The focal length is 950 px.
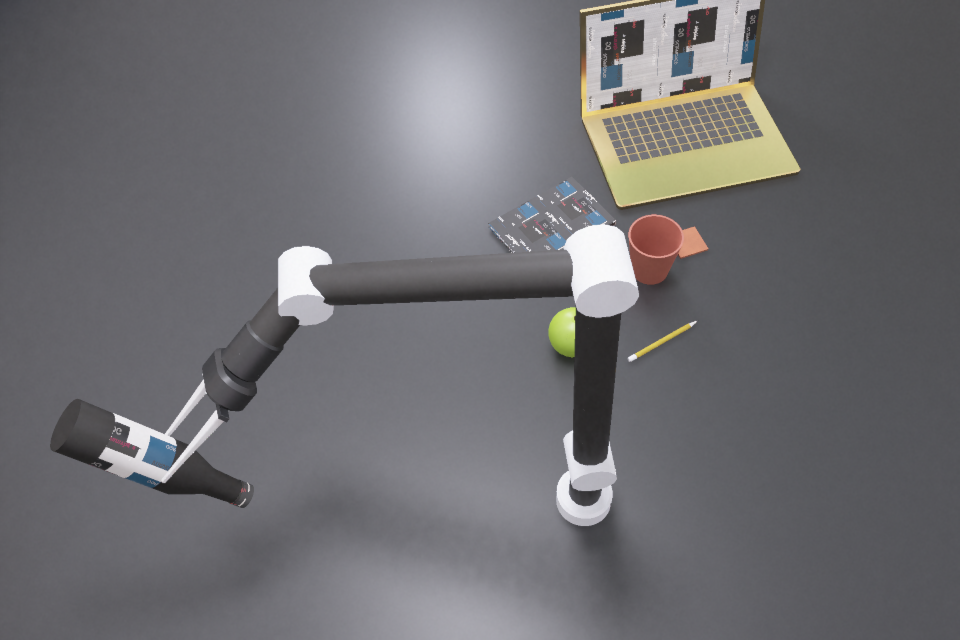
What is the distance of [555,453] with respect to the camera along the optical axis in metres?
1.362

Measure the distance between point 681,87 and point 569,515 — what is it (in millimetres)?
846

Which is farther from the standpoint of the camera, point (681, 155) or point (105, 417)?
point (681, 155)

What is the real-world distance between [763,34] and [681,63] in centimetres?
26.6

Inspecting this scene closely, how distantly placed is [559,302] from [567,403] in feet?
0.596

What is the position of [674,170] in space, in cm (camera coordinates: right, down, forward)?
(33.6, -25.8, 163.6)

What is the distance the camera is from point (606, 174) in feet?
5.365

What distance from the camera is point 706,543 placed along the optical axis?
50.49 inches

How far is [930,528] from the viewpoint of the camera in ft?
4.215

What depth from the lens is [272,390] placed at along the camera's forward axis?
4.703 feet

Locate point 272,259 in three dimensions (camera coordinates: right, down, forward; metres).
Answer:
(-0.344, -0.100, 1.571)

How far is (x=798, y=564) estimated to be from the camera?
126.3 cm

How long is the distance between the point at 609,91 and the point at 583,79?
0.190 ft

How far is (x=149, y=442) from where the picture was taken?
1.041 meters

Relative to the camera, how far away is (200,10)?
1927 mm

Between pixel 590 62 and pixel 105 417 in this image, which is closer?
pixel 105 417

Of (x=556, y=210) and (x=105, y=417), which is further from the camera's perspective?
(x=556, y=210)
